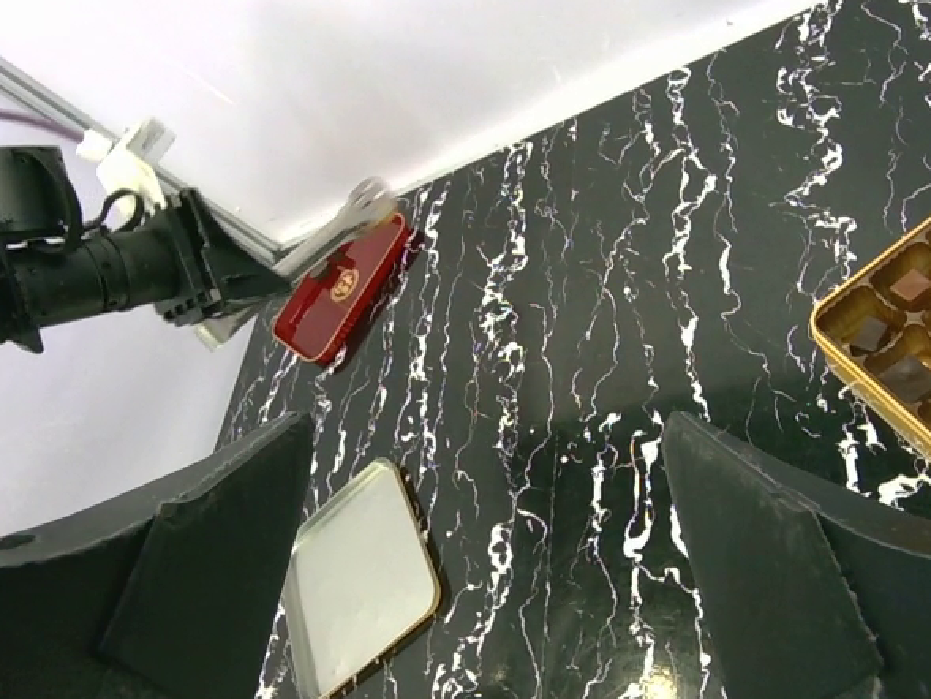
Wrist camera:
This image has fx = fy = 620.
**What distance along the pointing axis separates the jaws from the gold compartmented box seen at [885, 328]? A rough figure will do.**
Roughly 0.19 m.

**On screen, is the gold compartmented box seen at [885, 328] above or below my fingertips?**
Above.

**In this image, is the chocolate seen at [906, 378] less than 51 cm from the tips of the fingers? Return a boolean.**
True

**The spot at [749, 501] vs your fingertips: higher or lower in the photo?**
Lower.

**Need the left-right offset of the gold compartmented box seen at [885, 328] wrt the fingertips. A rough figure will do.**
Right: 0.27 m.

